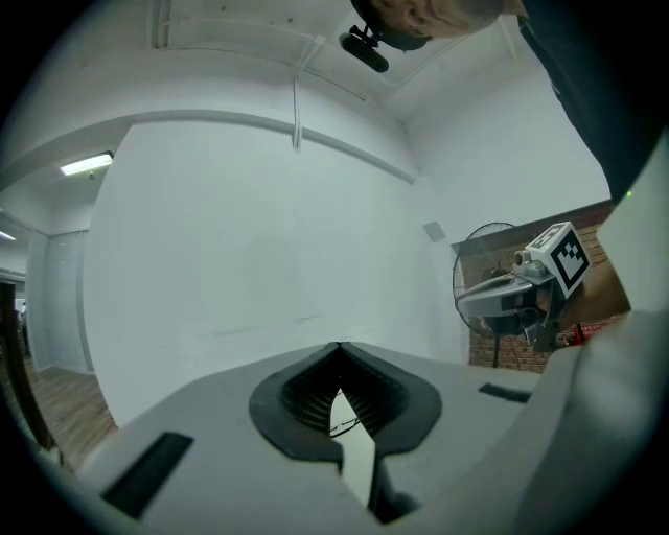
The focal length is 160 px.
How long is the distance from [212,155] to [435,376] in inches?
38.77

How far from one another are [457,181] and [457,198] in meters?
0.180

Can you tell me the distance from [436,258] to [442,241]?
17.9cm

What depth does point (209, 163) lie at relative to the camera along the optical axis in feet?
1.756

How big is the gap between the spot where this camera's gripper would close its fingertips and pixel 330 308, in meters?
0.659

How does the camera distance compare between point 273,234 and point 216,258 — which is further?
point 273,234

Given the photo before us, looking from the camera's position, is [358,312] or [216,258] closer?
[216,258]

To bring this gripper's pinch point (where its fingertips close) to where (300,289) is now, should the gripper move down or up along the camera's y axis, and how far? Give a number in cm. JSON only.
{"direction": "down", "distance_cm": 5.4}

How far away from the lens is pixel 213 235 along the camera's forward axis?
0.529 metres

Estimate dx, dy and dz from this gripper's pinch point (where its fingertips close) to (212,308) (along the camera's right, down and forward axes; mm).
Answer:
(-467, 107, 382)

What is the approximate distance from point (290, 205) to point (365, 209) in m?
0.504

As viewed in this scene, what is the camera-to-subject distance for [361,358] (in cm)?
8.7

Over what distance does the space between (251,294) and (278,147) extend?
79.3 centimetres

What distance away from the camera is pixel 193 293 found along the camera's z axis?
0.463m

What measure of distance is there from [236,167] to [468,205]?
5.960ft

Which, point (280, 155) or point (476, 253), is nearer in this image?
point (280, 155)

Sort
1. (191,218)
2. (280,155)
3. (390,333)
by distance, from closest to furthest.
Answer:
1. (191,218)
2. (280,155)
3. (390,333)

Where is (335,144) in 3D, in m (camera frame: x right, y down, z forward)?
(-0.005, -0.855, 0.950)

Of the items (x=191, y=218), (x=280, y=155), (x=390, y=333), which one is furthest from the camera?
(x=390, y=333)

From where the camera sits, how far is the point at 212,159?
543 mm

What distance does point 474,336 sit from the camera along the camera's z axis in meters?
1.218

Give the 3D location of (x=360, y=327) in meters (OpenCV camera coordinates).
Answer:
(0.132, 0.336, 0.818)

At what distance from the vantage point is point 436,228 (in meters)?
1.333

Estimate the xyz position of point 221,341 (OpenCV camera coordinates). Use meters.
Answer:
(-0.432, 0.285, 0.485)

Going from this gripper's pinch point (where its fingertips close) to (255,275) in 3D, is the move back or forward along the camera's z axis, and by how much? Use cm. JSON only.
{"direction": "forward", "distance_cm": 48.8}

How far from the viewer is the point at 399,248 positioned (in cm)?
112.4

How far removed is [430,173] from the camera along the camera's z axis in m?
1.437
